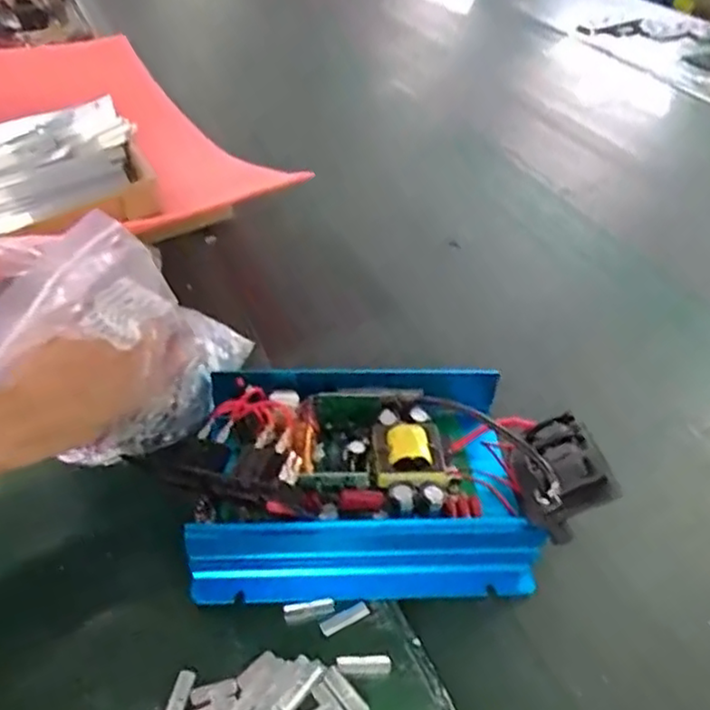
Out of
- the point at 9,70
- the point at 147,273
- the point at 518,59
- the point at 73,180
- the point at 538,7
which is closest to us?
the point at 147,273

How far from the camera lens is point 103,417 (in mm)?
419

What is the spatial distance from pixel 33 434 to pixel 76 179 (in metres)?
0.311

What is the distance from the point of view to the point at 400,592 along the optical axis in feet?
1.399

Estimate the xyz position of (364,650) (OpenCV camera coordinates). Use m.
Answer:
(0.006, 0.173, 0.388)

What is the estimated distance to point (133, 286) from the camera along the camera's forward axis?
0.389 metres

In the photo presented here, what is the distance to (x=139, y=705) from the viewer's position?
37.0cm

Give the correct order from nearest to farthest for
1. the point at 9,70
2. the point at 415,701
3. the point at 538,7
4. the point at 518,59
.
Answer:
the point at 415,701
the point at 9,70
the point at 538,7
the point at 518,59

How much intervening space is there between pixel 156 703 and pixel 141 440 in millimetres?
164

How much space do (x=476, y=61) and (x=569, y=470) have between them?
1.595 meters

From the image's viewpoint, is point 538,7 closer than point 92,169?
No

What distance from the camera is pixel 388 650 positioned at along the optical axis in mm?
388

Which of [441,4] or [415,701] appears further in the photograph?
[441,4]

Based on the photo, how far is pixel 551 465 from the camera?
402 millimetres

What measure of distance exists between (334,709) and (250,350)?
31.0cm

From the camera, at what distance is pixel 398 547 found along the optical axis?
0.408 meters

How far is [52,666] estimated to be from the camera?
1.294 feet

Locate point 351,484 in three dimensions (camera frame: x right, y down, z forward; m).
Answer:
(-0.002, 0.084, 0.430)

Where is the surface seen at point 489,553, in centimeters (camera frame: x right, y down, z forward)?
(8.5, 12.6, 41.9)

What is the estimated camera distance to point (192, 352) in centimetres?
48.3

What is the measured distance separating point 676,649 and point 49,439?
3.815 feet

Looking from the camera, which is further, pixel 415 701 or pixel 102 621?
pixel 102 621

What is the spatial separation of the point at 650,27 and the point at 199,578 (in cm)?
119.2
